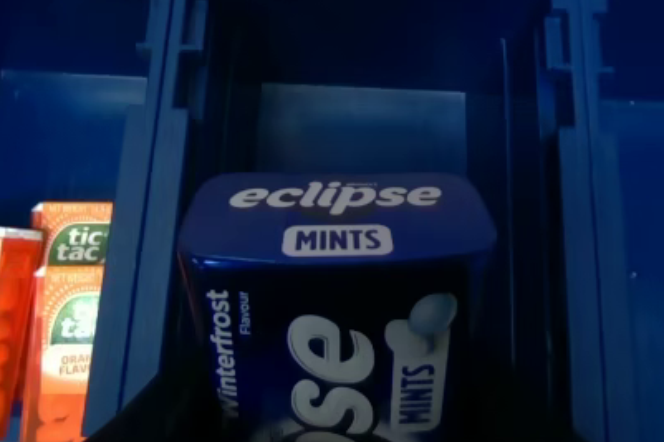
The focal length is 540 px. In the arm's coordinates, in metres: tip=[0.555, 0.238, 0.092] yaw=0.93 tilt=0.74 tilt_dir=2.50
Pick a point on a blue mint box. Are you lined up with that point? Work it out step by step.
Blue mint box: at (340, 288)
Spot straight below the gripper: (353, 323)
Error right in the image ≈ -0.002 m
Error up in the image ≈ 0.006 m
Image right, in the arm's axes = (cos(yaw), sin(yaw)) = (cos(0.93), sin(0.93)) = (0.598, 0.802)
Image up, in the arm's axes = (-sin(yaw), cos(yaw)) = (-0.802, 0.598)
Move = error right · image right + error up · image up = -0.002 · (0.598, 0.802) + 0.006 · (-0.802, 0.598) = (-0.006, 0.002) m
Goal = tip + move = (0.555, 0.238) + (-0.006, 0.002) = (0.549, 0.240) m
Distance to move = √((-0.006)² + 0.002²) = 0.006 m
Lined up (within 0.02 m)? 0.006 < 0.02, so yes
